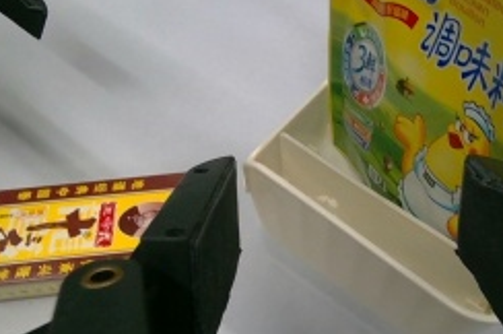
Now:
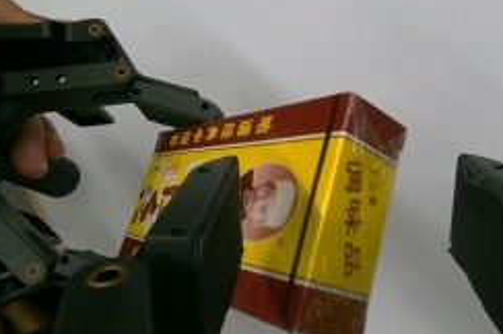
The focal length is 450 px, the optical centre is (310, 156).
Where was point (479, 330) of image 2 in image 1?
hidden
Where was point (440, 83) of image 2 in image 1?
[198, 38]
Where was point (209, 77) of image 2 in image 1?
out of view
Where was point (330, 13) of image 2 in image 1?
out of view
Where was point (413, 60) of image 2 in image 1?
[179, 25]
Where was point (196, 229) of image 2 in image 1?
on the gripper
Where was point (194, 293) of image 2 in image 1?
on the gripper
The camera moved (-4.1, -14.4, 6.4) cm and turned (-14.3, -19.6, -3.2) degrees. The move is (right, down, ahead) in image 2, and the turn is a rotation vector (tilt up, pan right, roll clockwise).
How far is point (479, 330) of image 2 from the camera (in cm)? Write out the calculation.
Match in image 1: hidden, so can't triangulate
Estimated depth ≈ 22.4 cm
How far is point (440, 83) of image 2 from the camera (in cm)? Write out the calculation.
Match in image 1: (198, 38)
Lens distortion: small
With the camera's turn undone = (198, 38) rotated by (14.3, 19.6, 3.2) degrees = (362, -92)
Parallax in y = -92 − 83 = -175 px
Pixels from centre = -92 − 156 = -248 px
Depth = (focal length × move down − pixels from centre × move ahead) / parallax = (450 × (-14.4) − (-248) × 6.4) / (-175) = (-6480 − (-1587.2)) / (-175) = -4892.8 / (-175) = 28.0 cm
